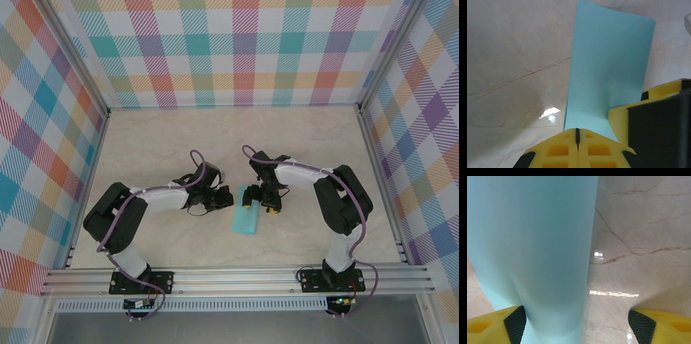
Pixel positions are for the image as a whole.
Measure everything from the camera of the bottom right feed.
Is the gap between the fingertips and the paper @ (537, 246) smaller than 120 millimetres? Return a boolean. true
